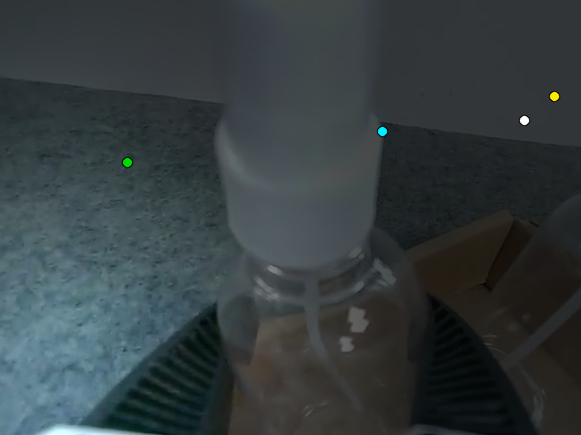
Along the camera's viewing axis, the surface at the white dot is 27.4 centimetres out.
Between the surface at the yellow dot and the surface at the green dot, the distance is 24.7 centimetres.
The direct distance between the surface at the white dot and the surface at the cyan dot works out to 8.9 centimetres.
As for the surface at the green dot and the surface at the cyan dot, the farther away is the surface at the cyan dot.
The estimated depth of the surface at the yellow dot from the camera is 26.2 centimetres.
